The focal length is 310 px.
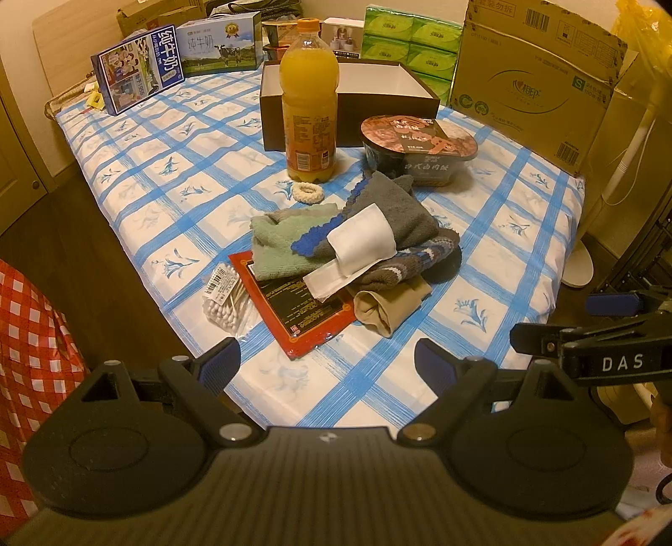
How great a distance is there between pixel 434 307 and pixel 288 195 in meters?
0.291

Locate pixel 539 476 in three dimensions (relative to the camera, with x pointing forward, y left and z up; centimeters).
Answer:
(3.8, -4.0, -4.0)

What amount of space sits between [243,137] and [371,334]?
1.604ft

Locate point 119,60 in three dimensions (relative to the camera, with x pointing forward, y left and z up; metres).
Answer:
(0.629, 0.625, 0.619)

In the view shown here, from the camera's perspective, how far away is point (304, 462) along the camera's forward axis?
0.051m

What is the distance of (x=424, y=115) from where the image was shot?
0.543 meters

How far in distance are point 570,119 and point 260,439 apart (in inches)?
33.15

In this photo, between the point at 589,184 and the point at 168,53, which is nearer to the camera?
the point at 589,184

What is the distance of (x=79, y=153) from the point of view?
62.7 cm

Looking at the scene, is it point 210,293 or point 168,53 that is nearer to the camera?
point 210,293

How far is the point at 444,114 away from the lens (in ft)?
2.356

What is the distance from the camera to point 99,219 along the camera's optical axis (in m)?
1.145

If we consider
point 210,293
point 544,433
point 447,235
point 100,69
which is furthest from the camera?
point 100,69

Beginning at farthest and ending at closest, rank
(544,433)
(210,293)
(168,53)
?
(168,53) → (210,293) → (544,433)

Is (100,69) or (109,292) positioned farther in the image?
(109,292)

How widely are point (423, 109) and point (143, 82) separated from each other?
85.1 centimetres

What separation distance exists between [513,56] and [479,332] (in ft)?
2.143

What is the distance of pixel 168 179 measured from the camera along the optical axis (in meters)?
0.526

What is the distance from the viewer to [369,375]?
33.2cm

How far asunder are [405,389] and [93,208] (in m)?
1.552

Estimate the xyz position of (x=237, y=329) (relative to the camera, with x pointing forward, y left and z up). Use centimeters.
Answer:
(35.6, 10.7, -7.6)

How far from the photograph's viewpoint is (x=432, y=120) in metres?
0.526

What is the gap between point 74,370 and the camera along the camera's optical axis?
0.487 meters
